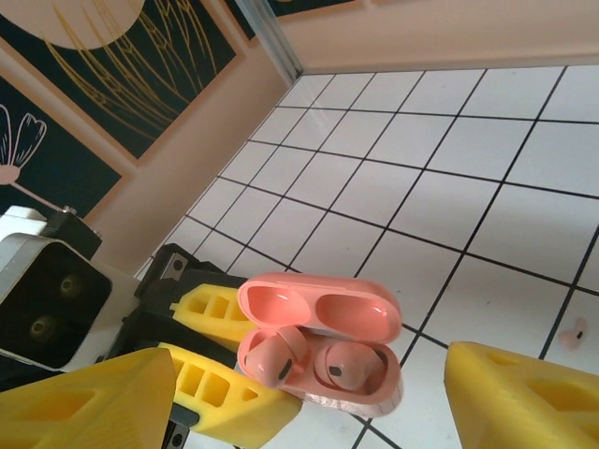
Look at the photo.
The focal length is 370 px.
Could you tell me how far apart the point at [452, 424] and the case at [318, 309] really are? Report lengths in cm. 25.8
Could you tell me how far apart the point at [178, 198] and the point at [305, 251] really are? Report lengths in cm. 38.2
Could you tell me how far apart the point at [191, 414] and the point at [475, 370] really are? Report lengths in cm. 10.7
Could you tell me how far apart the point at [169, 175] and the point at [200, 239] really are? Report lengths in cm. 19.0
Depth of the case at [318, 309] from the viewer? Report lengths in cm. 12.7
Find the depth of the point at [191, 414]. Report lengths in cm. 13.8
